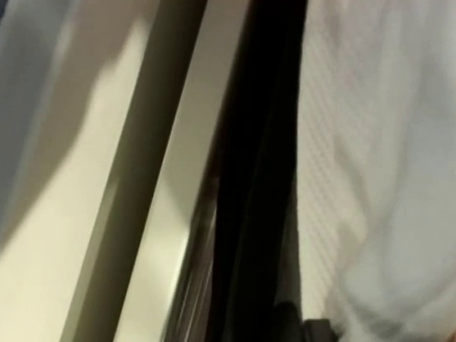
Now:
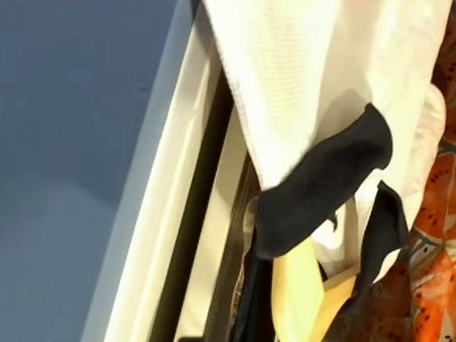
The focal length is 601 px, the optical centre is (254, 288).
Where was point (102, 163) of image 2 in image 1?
out of view
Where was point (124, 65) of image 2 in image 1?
out of view
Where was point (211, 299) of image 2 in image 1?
out of view
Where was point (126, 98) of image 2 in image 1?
out of view
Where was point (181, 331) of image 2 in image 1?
out of view
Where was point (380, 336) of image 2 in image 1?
out of view
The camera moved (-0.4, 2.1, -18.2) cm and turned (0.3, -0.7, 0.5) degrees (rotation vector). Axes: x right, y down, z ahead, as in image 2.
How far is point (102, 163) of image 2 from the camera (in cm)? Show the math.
Match in image 1: out of view, so can't triangulate
Depth ≈ 25.1 cm
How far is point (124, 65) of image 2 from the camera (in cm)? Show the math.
Match in image 1: out of view, so can't triangulate
Depth ≈ 25.6 cm
